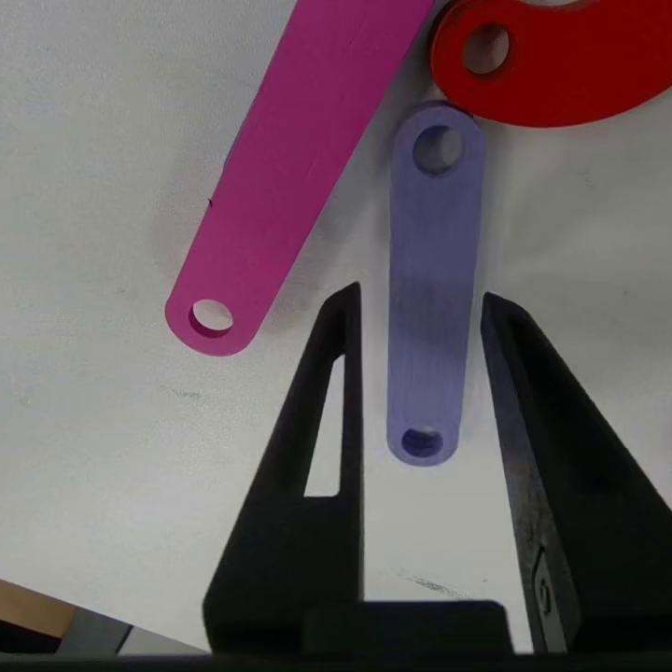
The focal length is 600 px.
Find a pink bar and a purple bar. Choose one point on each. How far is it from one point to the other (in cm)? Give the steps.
Pink bar: pixel (295, 176), depth ≈ 11.3 cm
Purple bar: pixel (430, 280), depth ≈ 12.7 cm
Difference across the image ≈ 3.2 cm
Depth difference = 12.7 − 11.3 = 1.4 cm
Distance = √(difference across the image² + depth difference²) = √(3.2² + 1.4²) = 3.5 cm
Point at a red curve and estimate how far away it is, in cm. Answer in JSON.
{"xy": [589, 56], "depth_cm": 10.4}
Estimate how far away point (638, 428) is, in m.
0.153
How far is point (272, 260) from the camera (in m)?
0.121
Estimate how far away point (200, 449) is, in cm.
16.5
